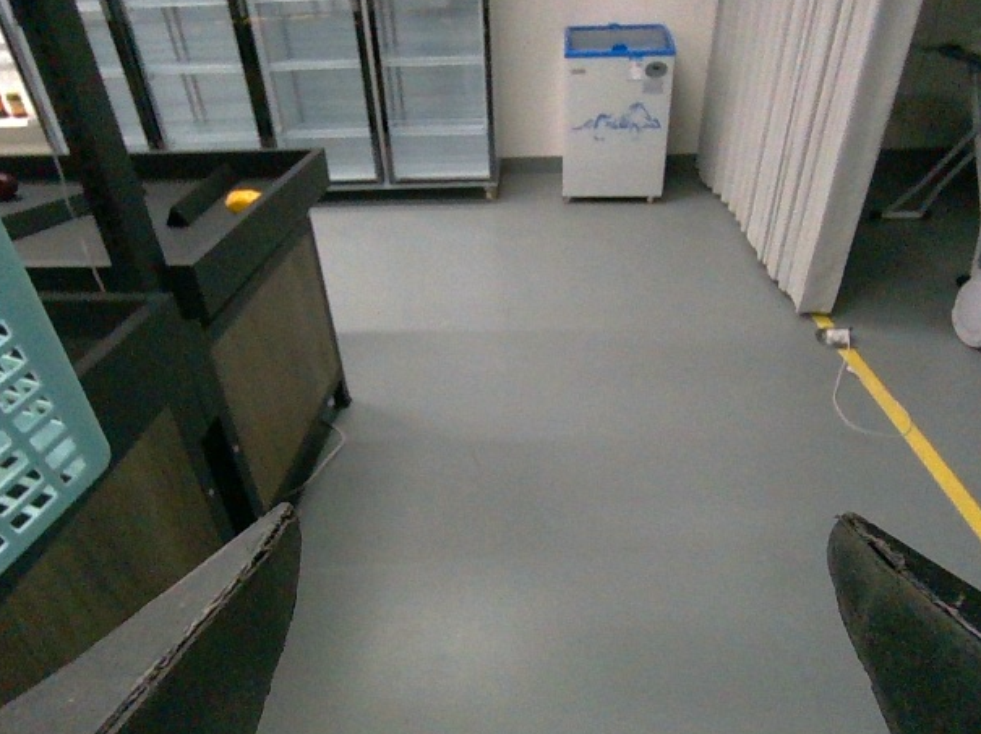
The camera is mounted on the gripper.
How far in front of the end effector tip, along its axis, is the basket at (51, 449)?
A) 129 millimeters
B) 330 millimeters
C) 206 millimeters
C)
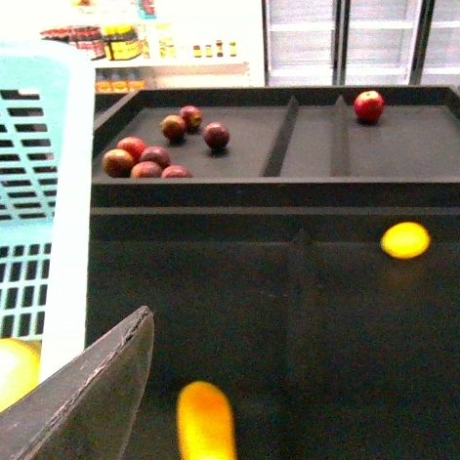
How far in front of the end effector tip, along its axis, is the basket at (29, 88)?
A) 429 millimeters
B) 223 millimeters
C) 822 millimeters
B)
